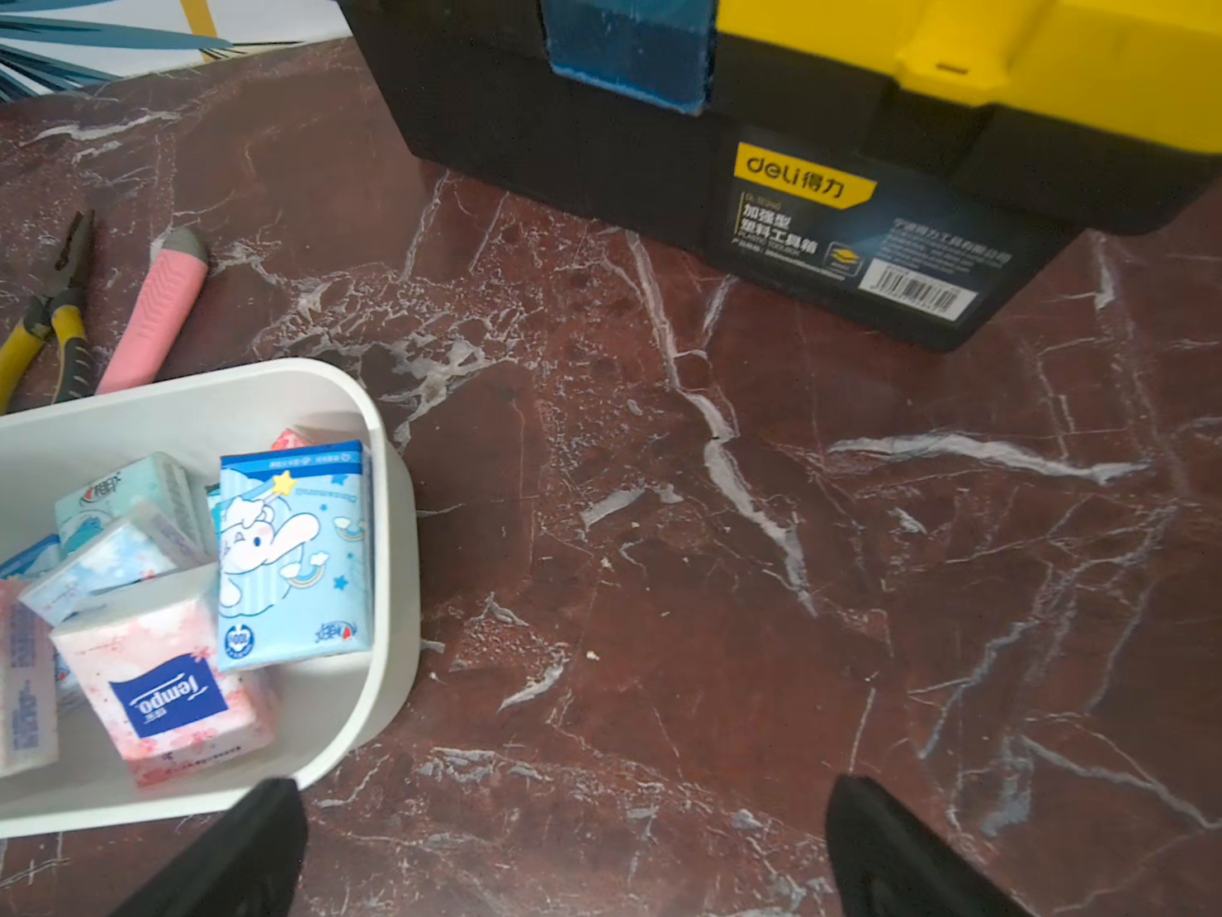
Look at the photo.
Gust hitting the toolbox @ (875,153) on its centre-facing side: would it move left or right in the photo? right
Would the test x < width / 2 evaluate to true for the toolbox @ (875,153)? no
